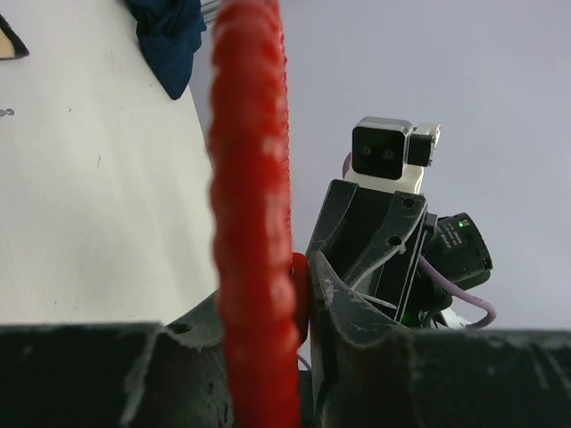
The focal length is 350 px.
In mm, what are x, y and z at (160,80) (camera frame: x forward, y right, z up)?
(598, -227, 230)

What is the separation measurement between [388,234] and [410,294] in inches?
4.94

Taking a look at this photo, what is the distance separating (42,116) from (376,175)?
0.314 metres

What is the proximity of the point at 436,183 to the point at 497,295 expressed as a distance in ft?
0.888

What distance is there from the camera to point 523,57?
27.43 inches

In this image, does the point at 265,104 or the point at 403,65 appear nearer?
the point at 265,104

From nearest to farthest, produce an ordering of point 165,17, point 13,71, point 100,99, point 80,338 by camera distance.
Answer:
1. point 80,338
2. point 13,71
3. point 100,99
4. point 165,17

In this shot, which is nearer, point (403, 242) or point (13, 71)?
point (403, 242)

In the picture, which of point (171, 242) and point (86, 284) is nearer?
point (86, 284)

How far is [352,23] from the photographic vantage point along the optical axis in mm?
744

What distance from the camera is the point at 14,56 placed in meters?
0.305

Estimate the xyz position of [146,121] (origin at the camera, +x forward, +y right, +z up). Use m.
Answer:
(0.519, -0.217, 0.138)

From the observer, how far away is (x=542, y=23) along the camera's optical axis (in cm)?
68.9

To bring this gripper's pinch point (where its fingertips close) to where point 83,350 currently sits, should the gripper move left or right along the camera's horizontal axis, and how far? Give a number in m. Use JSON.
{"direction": "left", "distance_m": 0.017}

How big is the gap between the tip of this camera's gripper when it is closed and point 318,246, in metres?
0.072

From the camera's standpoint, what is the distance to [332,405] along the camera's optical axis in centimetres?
6.3

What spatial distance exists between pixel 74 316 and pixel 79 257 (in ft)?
0.181

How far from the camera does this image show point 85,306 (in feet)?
1.029

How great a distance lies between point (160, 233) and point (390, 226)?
0.346 m

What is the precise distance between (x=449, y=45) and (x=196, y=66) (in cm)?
55.2

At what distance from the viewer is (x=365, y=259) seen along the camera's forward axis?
204 millimetres

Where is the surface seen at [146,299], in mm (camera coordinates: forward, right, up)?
(403, -168, -100)

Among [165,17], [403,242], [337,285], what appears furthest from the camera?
[165,17]

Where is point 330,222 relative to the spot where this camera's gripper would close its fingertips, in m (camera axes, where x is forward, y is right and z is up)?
(0.088, 0.029, 0.013)

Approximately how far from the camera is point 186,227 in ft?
1.815

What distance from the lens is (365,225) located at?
0.243m

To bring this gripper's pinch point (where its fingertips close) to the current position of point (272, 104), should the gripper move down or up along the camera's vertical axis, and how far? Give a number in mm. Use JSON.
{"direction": "up", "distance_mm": 39}
